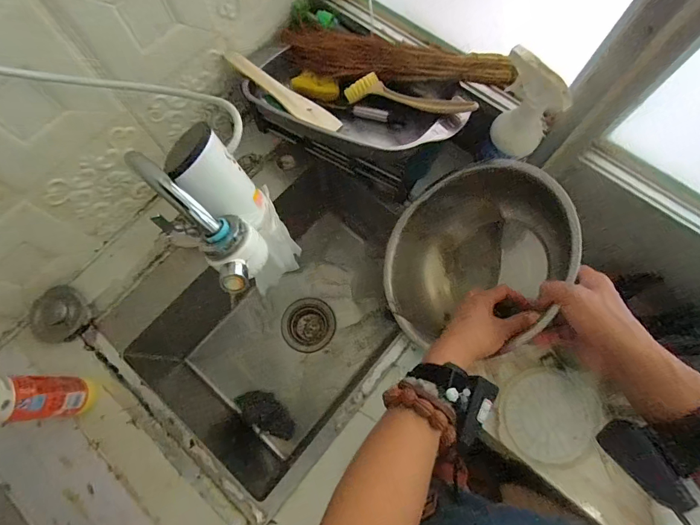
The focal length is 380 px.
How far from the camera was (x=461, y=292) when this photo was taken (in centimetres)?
56.6

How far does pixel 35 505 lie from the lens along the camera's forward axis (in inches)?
20.60

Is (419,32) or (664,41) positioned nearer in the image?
(664,41)

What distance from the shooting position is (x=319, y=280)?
0.816 metres

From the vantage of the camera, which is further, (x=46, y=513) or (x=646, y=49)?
(x=46, y=513)

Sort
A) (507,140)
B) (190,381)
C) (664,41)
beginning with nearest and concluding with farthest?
1. (664,41)
2. (507,140)
3. (190,381)

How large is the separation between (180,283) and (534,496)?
3.199ft

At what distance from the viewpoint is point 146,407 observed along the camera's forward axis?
55.4 centimetres

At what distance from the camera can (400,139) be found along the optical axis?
60.5 centimetres

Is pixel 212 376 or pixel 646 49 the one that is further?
pixel 212 376

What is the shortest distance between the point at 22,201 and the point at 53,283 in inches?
6.73

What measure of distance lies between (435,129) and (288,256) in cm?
25.5

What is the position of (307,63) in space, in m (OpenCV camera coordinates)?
(-0.070, -0.327, 0.620)

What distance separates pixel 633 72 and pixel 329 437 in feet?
1.916

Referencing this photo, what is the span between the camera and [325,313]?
798mm

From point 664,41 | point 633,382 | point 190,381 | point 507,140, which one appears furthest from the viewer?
point 190,381

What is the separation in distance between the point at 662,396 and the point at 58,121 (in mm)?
692

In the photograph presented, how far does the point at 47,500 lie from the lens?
0.524 m

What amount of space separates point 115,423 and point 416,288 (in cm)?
48.5

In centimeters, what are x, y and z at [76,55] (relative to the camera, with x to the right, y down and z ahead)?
(-30.7, -23.2, 42.3)

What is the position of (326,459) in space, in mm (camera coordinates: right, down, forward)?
(-33, 281, 538)

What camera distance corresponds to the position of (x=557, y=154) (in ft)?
1.754

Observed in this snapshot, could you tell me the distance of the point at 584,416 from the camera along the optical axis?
32.06 inches
